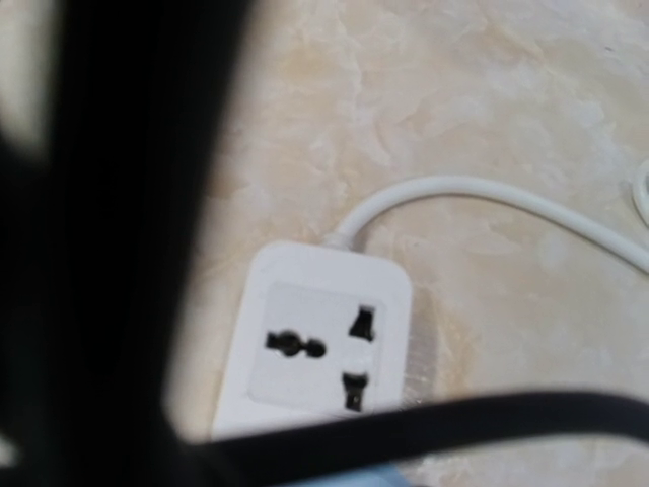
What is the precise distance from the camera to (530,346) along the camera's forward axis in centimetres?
17.6

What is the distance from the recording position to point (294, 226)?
190 millimetres

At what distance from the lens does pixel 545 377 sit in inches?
6.75

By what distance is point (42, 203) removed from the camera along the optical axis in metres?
0.186

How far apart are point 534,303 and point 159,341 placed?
13.5 cm

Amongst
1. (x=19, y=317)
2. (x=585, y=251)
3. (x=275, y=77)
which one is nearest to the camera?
(x=19, y=317)

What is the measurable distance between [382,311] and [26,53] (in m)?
0.205

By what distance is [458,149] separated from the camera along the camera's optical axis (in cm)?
21.0

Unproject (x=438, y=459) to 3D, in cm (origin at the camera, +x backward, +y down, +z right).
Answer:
(-15.8, 6.9, 3.9)

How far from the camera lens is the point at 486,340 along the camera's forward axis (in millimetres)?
176

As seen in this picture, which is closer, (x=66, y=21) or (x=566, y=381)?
(x=566, y=381)

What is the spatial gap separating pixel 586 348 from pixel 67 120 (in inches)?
8.92

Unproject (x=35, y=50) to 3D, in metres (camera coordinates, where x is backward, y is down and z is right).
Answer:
(-0.220, -0.092, -0.135)

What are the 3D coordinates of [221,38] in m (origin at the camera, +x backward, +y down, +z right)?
(-0.228, -0.095, -0.045)

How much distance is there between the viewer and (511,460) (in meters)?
0.159

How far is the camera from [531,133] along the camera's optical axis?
217 millimetres

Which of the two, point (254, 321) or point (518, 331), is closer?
point (254, 321)

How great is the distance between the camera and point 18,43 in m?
0.221

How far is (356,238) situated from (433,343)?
0.047 meters

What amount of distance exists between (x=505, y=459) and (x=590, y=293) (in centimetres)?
7.3

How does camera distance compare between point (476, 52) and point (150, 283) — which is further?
point (476, 52)

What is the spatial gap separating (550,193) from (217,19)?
171mm

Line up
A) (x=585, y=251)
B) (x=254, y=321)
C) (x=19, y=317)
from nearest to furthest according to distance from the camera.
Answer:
(x=254, y=321) → (x=19, y=317) → (x=585, y=251)
